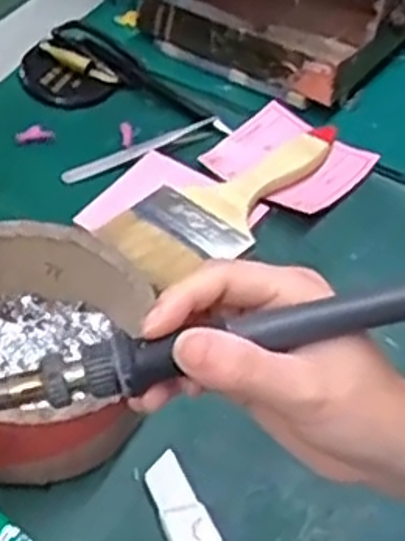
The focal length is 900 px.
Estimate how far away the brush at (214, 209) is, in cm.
53.9
